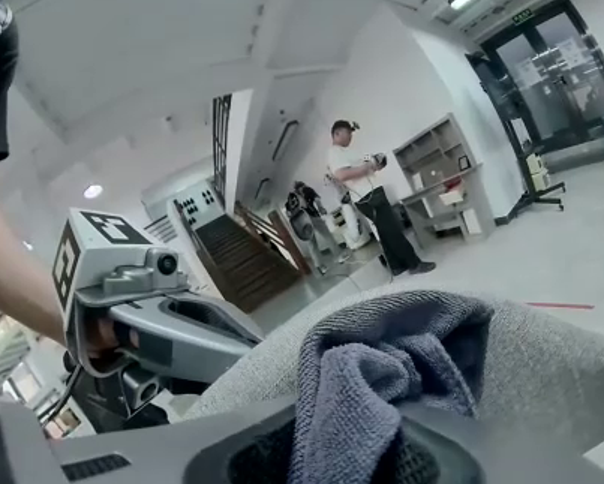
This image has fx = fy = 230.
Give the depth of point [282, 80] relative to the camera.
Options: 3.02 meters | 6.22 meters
3.02 meters
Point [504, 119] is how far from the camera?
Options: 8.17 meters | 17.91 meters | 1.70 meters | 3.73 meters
1.70 meters
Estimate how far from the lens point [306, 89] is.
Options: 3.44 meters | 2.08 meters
3.44 meters
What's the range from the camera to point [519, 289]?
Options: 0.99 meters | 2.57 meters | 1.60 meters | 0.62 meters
0.99 meters
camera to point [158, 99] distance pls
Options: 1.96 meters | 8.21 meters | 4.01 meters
1.96 meters
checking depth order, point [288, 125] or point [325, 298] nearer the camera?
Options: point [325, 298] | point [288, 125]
point [325, 298]
